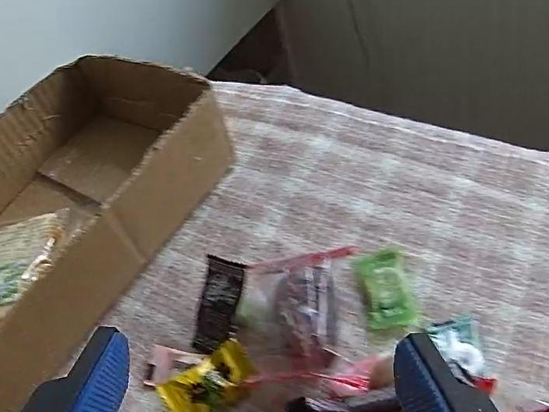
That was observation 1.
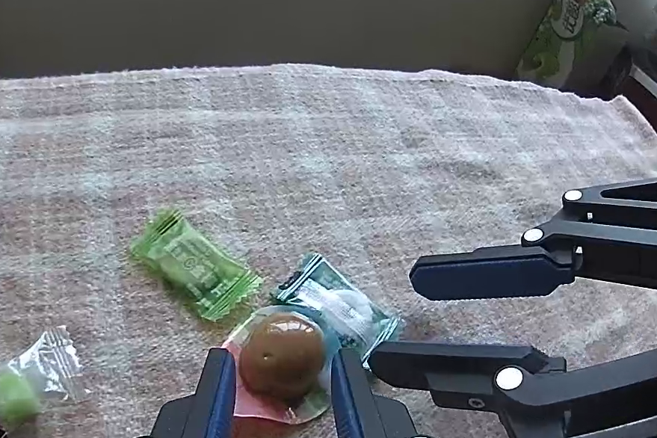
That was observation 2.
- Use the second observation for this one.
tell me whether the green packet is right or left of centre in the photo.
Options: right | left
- left
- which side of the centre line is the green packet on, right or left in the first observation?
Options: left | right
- right
